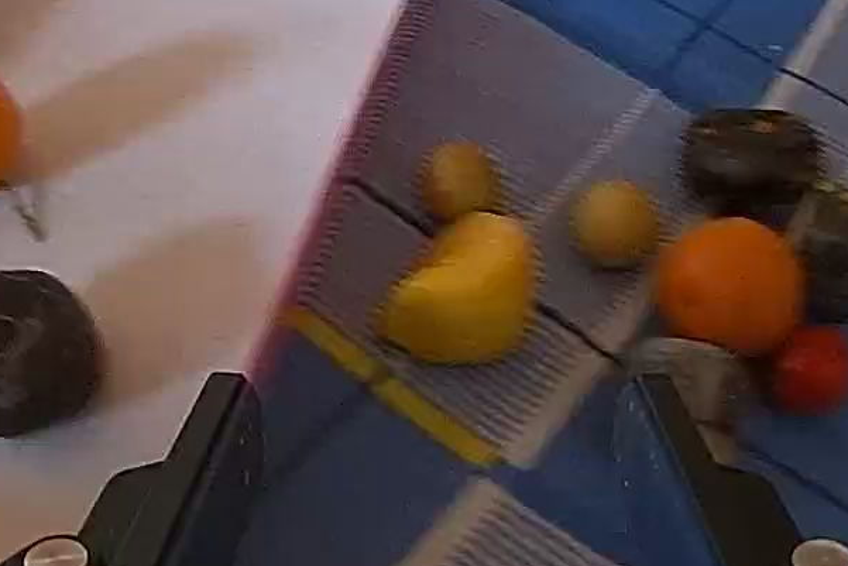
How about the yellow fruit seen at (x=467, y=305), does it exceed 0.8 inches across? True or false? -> True.
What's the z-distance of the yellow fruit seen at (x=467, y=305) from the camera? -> Along the camera's viewing axis, the yellow fruit seen at (x=467, y=305) is 8.6 inches out.
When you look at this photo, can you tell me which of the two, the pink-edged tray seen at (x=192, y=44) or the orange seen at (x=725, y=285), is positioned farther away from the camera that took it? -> Of the pink-edged tray seen at (x=192, y=44) and the orange seen at (x=725, y=285), the camera is farther from the pink-edged tray.
